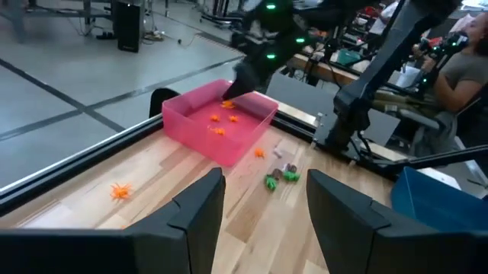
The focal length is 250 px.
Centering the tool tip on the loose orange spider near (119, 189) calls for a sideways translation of 20.5 centimeters to the left.
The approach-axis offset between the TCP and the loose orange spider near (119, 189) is 23.0 centimeters.
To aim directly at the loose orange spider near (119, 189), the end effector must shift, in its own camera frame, down.
